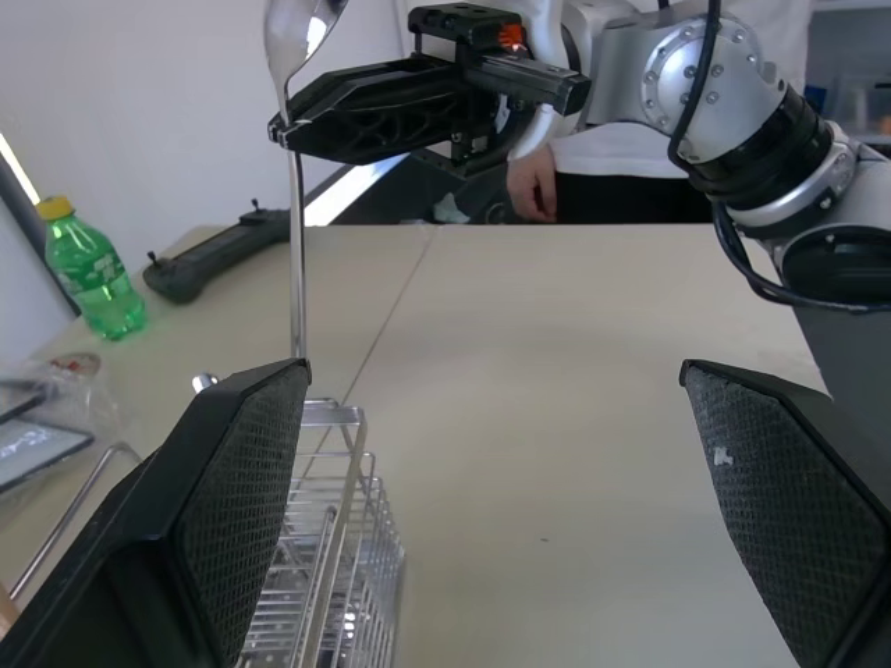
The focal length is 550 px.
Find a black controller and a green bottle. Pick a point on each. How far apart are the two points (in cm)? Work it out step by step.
Black controller: at (223, 256), depth ≈ 69.2 cm
Green bottle: at (92, 272), depth ≈ 56.6 cm
Offset across the image ≈ 9.3 cm
Depth offset = 69.2 - 56.6 = 12.6 cm
Total distance = √(offset across the image² + depth offset²) = √(9.3² + 12.6²) = 15.7 cm
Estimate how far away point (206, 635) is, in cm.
6.3
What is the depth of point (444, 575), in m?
0.328
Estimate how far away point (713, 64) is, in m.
0.239
